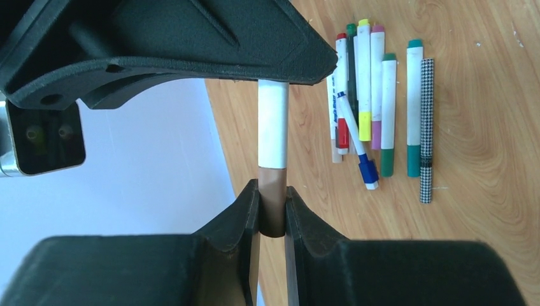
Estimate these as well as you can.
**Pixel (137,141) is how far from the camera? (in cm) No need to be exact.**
64

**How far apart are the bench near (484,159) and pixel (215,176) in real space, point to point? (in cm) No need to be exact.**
58

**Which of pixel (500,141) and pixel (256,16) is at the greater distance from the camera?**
pixel (500,141)

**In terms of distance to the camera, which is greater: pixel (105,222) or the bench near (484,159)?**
pixel (105,222)

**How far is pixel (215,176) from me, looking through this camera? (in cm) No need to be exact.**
70

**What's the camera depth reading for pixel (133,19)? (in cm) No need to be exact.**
10

